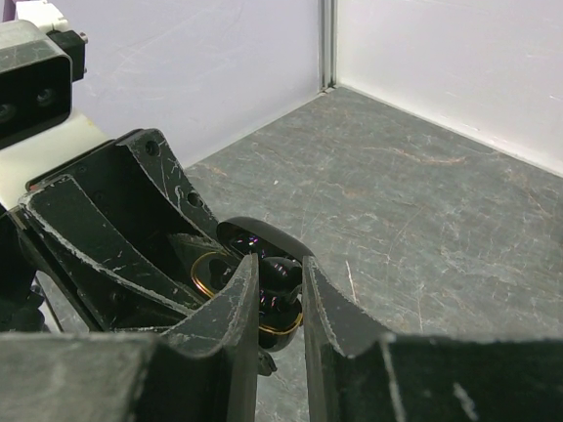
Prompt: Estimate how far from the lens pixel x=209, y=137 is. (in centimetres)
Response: Roughly 80.1 cm.

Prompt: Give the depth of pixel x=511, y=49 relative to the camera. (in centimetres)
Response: Around 59.6 cm.

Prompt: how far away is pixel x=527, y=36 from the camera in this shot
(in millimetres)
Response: Roughly 570 mm.

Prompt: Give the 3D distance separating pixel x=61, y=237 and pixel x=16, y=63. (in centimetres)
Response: My estimate is 6.7 cm.

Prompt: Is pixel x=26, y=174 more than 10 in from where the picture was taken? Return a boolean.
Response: false

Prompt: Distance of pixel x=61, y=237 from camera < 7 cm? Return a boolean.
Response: false

